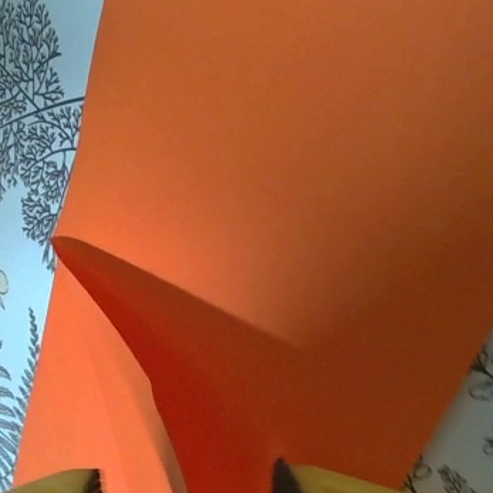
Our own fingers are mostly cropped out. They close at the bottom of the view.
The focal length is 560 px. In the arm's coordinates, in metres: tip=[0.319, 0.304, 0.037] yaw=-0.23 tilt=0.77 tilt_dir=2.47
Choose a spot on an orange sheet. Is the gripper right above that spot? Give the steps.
Orange sheet: pixel (338, 135)
Where the gripper would land: (259, 450)
Error right in the picture ~ 0.015 m
Error up in the picture ~ 0.059 m
Picture right, in the arm's axes = (cos(yaw), sin(yaw)) = (cos(-0.23), sin(-0.23)) = (0.974, -0.228)
Picture up, in the arm's axes = (-sin(yaw), cos(yaw)) = (0.228, 0.974)
Move = error right * picture right + error up * picture up = 0.015 * (0.974, -0.228) + 0.059 * (0.228, 0.974) = (0.028, 0.054) m
New position = tip + move = (0.319, 0.304) + (0.028, 0.054) = (0.347, 0.358) m
Length of the move = sqrt(0.028**2 + 0.054**2) = 0.061 m
Lined up (within 0.02 m)? 0.061 >= 0.02, so no
